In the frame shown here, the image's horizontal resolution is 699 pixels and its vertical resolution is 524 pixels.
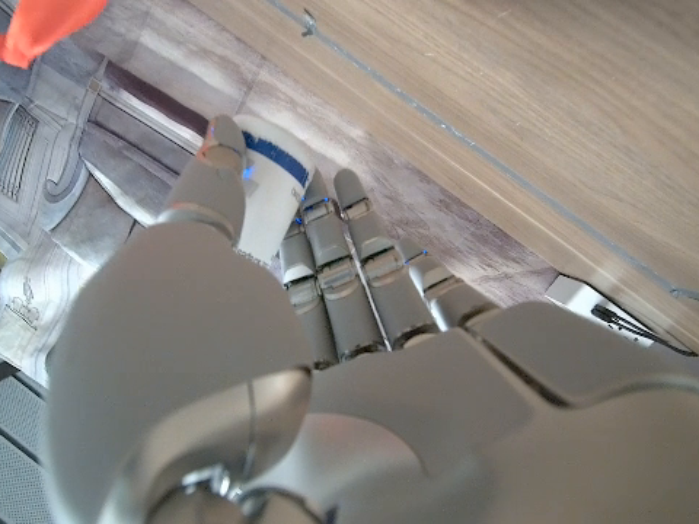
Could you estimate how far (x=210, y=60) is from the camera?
60.3cm

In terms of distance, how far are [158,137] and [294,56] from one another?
34.4 centimetres

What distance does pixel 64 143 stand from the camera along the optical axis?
0.626m

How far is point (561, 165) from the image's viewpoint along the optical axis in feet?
0.941

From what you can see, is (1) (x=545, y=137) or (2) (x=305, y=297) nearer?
(2) (x=305, y=297)

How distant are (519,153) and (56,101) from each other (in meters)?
0.868

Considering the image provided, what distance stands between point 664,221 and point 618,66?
154mm

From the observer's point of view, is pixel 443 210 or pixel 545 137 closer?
pixel 545 137

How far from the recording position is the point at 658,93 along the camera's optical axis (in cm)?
17.2

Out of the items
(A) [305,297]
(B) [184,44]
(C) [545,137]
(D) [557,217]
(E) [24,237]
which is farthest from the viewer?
(E) [24,237]

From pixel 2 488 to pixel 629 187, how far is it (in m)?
1.756

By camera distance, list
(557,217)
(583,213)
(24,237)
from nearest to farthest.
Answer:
(583,213) → (557,217) → (24,237)

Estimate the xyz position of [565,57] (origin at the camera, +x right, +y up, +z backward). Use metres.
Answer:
(0.107, 0.095, -0.183)

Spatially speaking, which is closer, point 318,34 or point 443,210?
point 318,34

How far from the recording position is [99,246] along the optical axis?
2.053ft

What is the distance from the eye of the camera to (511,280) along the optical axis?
2.111 ft

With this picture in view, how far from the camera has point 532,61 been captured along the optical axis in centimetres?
20.1

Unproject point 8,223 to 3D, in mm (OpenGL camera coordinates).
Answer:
(-808, 85, -664)

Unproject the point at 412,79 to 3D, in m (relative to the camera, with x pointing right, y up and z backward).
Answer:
(0.054, 0.153, -0.311)

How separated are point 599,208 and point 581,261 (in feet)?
0.693

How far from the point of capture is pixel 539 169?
1.039ft

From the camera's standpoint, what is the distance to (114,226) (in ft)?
2.049

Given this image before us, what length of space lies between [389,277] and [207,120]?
637 millimetres
